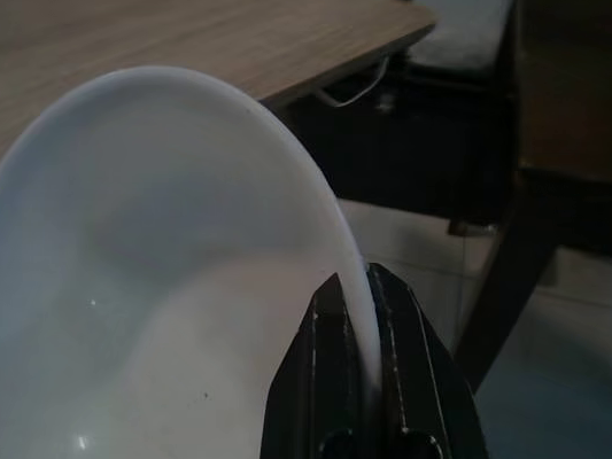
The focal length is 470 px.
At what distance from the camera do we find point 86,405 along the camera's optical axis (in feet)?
0.475

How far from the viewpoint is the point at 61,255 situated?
0.146 m

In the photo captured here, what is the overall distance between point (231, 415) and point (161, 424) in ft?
0.081

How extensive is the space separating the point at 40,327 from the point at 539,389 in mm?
873

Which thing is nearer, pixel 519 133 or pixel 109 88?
pixel 109 88

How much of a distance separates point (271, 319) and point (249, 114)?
5.3 centimetres

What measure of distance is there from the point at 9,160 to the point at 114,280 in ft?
0.147

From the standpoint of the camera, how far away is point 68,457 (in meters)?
0.140

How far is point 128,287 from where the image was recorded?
0.479 ft

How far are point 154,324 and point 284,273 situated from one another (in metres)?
0.053

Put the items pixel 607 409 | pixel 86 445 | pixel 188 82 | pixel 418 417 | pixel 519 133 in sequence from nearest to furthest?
pixel 418 417 → pixel 188 82 → pixel 86 445 → pixel 519 133 → pixel 607 409

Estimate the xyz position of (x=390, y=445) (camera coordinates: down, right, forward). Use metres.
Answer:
(0.031, 0.012, 0.067)

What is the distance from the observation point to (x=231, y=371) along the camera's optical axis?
0.128 metres

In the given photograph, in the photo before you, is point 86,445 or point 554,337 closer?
point 86,445

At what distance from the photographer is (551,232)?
13.13 inches

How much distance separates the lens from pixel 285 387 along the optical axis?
73mm

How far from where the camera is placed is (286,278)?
0.375 feet

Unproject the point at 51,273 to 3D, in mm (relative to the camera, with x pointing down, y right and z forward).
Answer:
(14, -79, 147)

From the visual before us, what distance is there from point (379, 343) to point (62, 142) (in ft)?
0.348

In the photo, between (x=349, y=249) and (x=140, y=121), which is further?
(x=140, y=121)

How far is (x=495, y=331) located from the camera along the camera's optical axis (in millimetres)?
427

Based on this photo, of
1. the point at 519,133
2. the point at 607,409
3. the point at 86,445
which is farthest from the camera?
the point at 607,409

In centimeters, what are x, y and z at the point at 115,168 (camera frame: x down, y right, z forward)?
(-1.8, -5.4, 13.4)
